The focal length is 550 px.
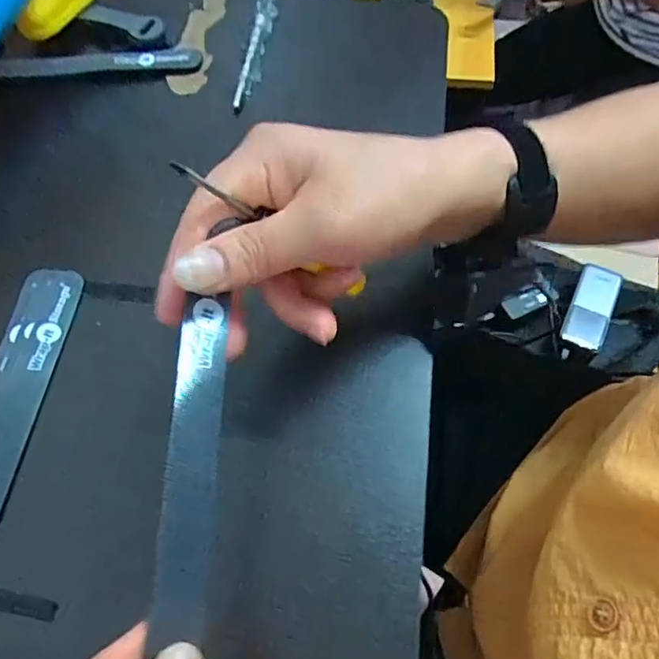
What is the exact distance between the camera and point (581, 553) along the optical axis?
0.237m

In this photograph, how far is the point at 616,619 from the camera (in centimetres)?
21.8

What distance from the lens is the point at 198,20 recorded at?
1.512 ft

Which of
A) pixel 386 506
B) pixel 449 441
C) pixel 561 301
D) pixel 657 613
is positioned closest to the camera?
pixel 657 613

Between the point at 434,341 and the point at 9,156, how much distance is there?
540mm

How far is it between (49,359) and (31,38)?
0.905 ft

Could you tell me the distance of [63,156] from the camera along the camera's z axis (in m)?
0.435

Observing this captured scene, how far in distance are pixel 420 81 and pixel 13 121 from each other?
347 mm

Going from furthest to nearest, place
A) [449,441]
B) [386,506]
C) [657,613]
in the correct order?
[449,441], [386,506], [657,613]

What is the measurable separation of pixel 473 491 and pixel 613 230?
566 mm

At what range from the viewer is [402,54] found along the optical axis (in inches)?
19.46

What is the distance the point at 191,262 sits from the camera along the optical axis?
216mm

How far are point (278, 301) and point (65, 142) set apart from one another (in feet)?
0.951

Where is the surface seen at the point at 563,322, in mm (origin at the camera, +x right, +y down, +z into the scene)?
(298, -8, 697)

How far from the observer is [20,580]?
0.269 metres

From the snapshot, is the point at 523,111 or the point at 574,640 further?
the point at 523,111

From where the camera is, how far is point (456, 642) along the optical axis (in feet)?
1.221

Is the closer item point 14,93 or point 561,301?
point 14,93

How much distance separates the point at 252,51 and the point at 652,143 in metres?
0.290

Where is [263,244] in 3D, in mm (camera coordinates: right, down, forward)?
(-26, -34, 220)

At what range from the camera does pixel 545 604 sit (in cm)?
25.2

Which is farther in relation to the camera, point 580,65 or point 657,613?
point 580,65

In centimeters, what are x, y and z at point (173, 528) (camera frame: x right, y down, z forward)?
(-5.8, 7.4, 20.2)
